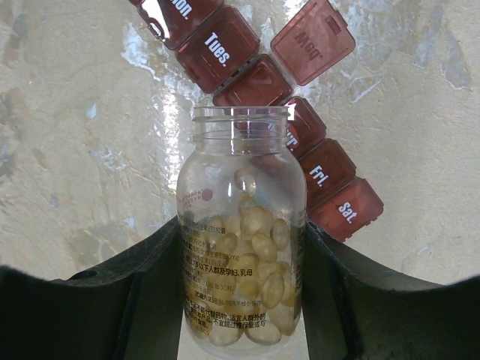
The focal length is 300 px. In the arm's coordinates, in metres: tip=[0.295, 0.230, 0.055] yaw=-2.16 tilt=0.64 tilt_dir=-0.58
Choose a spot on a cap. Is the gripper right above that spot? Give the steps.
Cap: pixel (316, 40)
Where the gripper would land: (243, 220)
Offset right in the image ≈ 0.034 m
Offset up in the image ≈ 0.084 m
Image right, in the arm's axes = (cos(yaw), sin(yaw)) = (cos(-2.16), sin(-2.16)) = (-0.556, -0.831)
Image up, in the arm's axes = (-sin(yaw), cos(yaw)) = (0.831, -0.556)
Move = offset right × image right + offset up × image up = 0.034 × (-0.556, -0.831) + 0.084 × (0.831, -0.556) = (0.051, -0.075) m
Target = tip + move = (0.295, 0.230) + (0.051, -0.075) = (0.346, 0.155) m
Length of the move = √(0.051² + (-0.075)²) = 0.091 m
Lined up (within 0.02 m)? 0.091 ≥ 0.02, so no
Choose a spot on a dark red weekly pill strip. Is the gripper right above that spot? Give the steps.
Dark red weekly pill strip: pixel (214, 41)
Where the gripper would land: (243, 220)
Offset right in the image ≈ -0.014 m
Offset up in the image ≈ 0.088 m
Image right, in the arm's axes = (cos(yaw), sin(yaw)) = (cos(-2.16), sin(-2.16)) = (-0.556, -0.831)
Image up, in the arm's axes = (-sin(yaw), cos(yaw)) = (0.831, -0.556)
Move = offset right × image right + offset up × image up = -0.014 × (-0.556, -0.831) + 0.088 × (0.831, -0.556) = (0.081, -0.037) m
Target = tip + move = (0.295, 0.230) + (0.081, -0.037) = (0.376, 0.193) m
Length of the move = √(0.081² + (-0.037)²) = 0.089 m
Lined up (within 0.02 m)? 0.089 ≥ 0.02, so no
